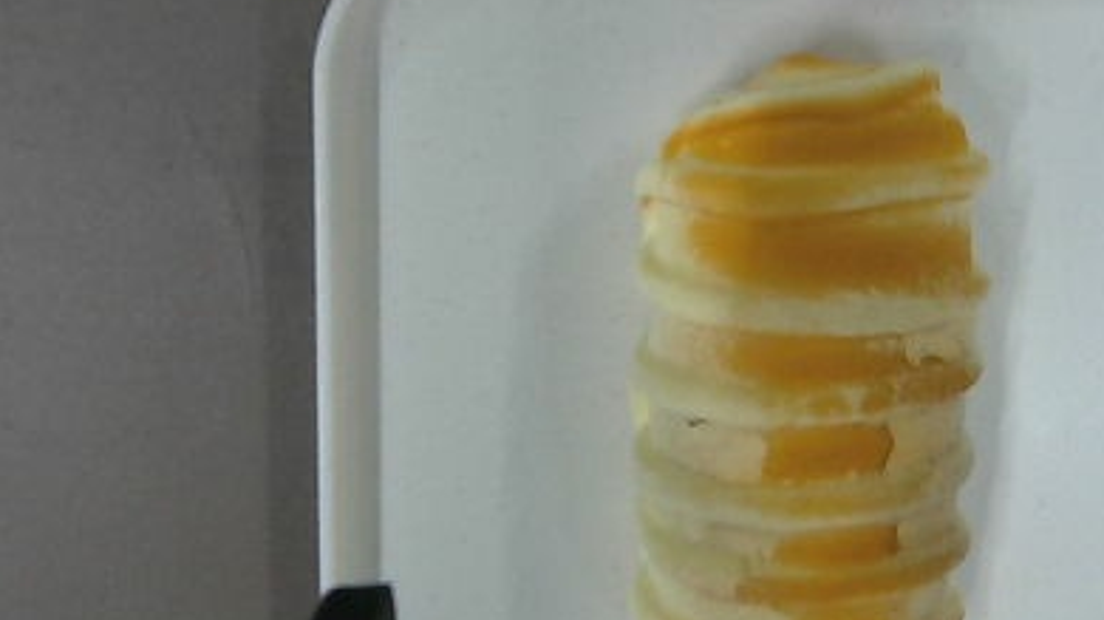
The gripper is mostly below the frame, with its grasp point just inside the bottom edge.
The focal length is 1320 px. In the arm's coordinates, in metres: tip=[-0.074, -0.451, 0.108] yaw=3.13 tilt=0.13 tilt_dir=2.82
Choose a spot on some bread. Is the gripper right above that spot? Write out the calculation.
Bread: pixel (811, 423)
Going straight down, the gripper lands at: (696, 409)
Offset right in the picture: about 0.019 m
Offset up in the picture: about -0.002 m
Picture right, in the arm's axes = (cos(yaw), sin(yaw)) = (cos(3.13), sin(3.13)) = (-1.000, 0.012)
Picture up, in the arm's axes = (-sin(yaw), cos(yaw)) = (-0.012, -1.000)
Move = offset right * picture right + offset up * picture up = 0.019 * (-1.000, 0.012) + (-0.002) * (-0.012, -1.000) = (-0.019, 0.002) m
Target = tip + move = (-0.074, -0.451) + (-0.019, 0.002) = (-0.093, -0.449) m
Length of the move = sqrt((-0.019)^2 + 0.002^2) = 0.019 m
Lined up (within 0.02 m)? 0.019 < 0.02, so yes
